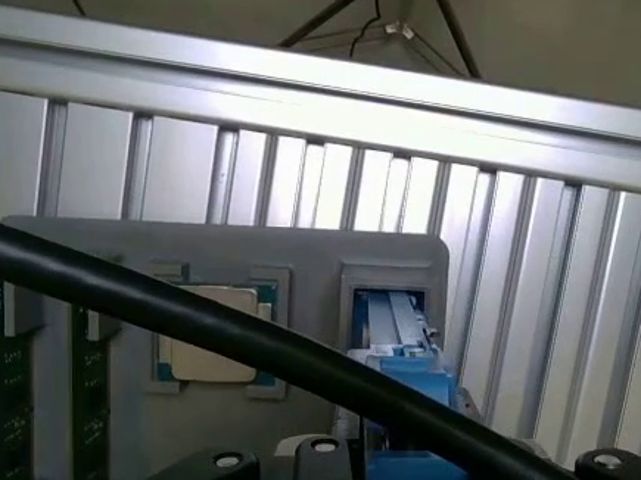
Given the spot at <411, 464> and the spot at <204, 65>, the farther one from the lens is the spot at <204, 65>.
The camera is separated from the spot at <601, 231> by 262 mm.
The spot at <140, 351> appears at a camera distance of 269 mm.
